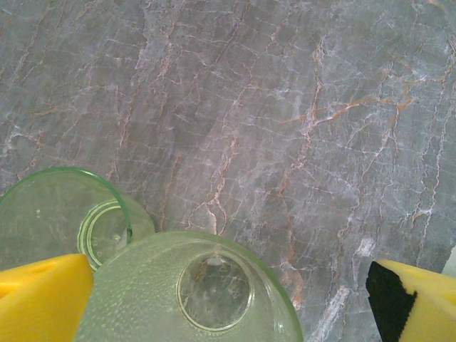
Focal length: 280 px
Relative to the end effector, the green cup seen at <62, 210> falls on the left.
The remaining forward travel before the fingers are even with the green cup seen at <62, 210> is 93 mm.
